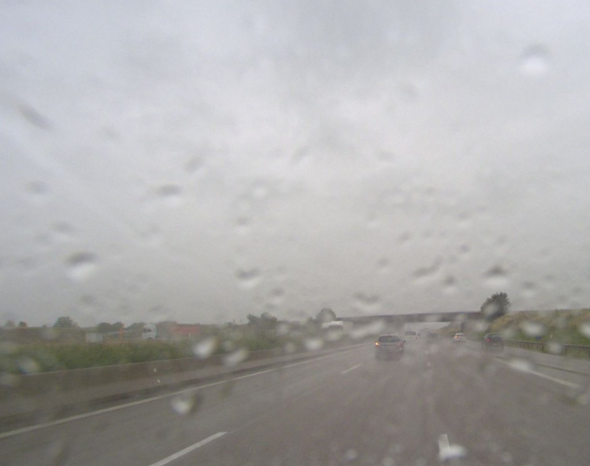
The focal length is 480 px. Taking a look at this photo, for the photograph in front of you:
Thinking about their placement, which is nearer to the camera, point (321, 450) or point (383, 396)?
point (321, 450)

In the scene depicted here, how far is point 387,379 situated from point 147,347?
25.0 feet

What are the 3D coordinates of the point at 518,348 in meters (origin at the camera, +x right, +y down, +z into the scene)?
(19.61, 9.63, 38.91)

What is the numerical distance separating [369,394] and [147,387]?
698 centimetres

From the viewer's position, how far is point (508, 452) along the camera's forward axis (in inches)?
205

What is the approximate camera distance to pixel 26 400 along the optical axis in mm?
10857

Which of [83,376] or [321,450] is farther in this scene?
[83,376]

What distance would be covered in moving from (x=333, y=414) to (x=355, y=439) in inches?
89.3

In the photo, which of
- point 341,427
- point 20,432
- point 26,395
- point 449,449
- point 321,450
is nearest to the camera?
point 449,449

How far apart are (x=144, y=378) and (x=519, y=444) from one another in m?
12.0

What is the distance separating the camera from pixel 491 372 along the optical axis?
53.0ft

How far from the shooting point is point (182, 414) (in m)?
9.70

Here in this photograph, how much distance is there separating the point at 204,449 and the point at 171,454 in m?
0.40

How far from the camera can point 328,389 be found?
514 inches

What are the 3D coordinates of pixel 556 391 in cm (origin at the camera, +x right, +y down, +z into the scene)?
(633, 370, 1040)

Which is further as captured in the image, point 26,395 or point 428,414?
point 26,395

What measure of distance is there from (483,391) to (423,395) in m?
1.63

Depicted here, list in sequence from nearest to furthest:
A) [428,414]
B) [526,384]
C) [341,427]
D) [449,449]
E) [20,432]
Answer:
[449,449] → [341,427] → [428,414] → [20,432] → [526,384]

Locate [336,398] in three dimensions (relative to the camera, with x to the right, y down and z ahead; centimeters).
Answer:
(95, 372, 1080)

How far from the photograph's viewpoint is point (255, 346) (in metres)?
24.4

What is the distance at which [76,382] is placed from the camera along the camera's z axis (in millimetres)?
12369

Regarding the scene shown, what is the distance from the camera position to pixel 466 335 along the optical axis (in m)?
68.0

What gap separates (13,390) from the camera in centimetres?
1070
